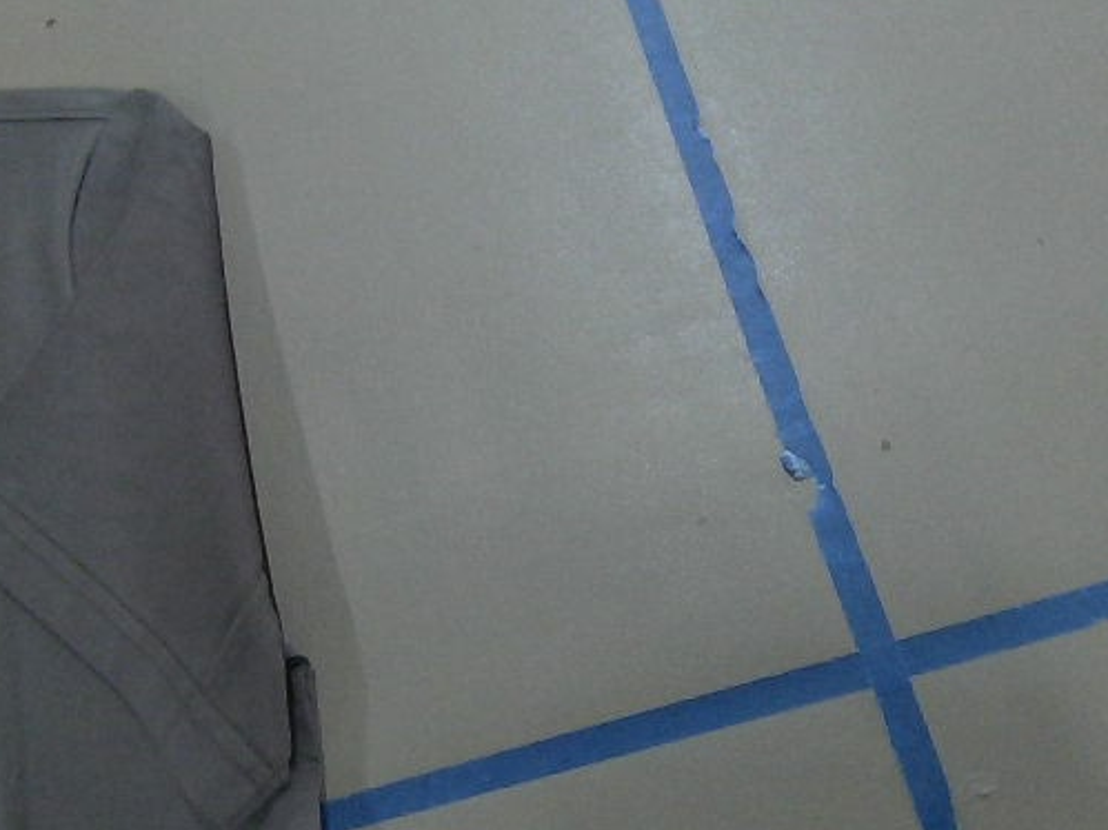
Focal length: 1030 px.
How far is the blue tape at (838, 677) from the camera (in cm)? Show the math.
True size: about 15.6 cm
Edges: (326, 818), (862, 671)
Apparent size = sqrt((862 - 326)^2 + (818 - 671)^2) = 556 px
Distance = focal length * true size / apparent size = 1030 * 15.6 / 556 = 28.9 cm
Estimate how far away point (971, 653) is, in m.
0.27
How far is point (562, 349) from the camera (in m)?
0.32
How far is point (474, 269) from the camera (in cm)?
33.4
